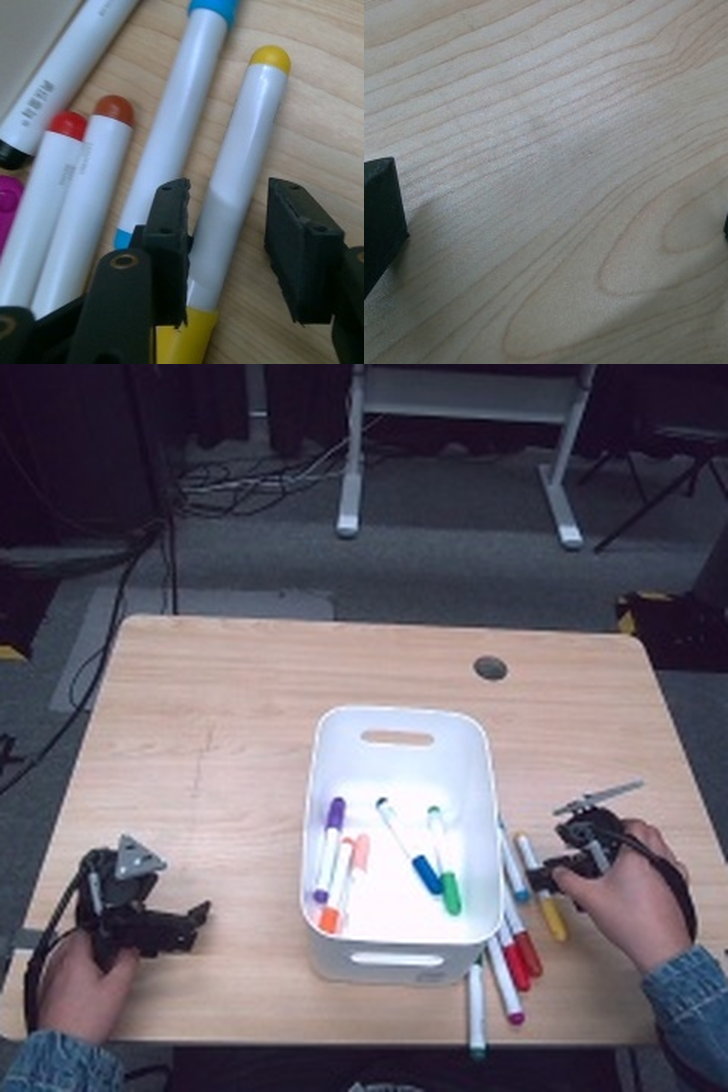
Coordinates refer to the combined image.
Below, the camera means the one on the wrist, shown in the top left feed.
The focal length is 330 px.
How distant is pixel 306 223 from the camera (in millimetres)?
70

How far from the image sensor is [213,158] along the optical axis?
0.121m

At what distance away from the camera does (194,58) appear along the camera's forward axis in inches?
4.40

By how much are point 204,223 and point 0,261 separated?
7.1 cm

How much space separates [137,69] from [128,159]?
0.119 ft

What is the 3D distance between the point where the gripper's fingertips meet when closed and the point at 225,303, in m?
0.036

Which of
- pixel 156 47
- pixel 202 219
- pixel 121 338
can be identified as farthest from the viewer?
pixel 156 47

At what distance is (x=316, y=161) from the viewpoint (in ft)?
0.375

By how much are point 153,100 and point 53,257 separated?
0.066m

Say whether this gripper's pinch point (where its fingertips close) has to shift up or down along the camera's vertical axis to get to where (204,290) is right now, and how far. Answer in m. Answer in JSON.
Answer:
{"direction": "down", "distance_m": 0.028}

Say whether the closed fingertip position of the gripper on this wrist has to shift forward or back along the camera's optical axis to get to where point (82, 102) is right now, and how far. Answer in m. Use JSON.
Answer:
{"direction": "forward", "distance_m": 0.019}

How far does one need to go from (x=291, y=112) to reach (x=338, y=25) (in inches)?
1.52

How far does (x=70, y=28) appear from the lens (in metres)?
0.121

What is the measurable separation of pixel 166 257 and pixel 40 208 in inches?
2.51

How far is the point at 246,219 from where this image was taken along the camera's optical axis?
4.56 inches

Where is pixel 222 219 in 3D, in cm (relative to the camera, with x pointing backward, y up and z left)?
(-10.5, -1.2, -1.3)

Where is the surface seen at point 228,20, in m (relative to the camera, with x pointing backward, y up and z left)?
(-0.115, 0.057, -0.016)

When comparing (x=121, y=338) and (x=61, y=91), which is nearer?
(x=121, y=338)

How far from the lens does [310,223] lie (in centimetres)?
7.0

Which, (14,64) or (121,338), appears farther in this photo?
(14,64)

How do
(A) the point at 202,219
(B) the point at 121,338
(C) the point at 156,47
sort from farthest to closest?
(C) the point at 156,47, (A) the point at 202,219, (B) the point at 121,338

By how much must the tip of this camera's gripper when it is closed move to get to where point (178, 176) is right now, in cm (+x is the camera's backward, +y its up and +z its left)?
(-0.1, 0.8, 1.6)

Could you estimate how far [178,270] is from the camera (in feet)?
0.228

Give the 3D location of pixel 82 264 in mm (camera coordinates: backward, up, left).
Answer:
(-113, -28, 33)

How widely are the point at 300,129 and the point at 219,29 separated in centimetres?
4.5

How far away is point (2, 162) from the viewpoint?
0.122 metres

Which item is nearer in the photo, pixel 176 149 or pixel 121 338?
pixel 121 338
